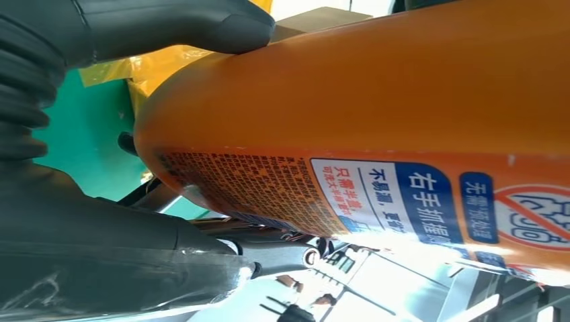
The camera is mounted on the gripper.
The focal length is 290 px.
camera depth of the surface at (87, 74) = 8.5 inches
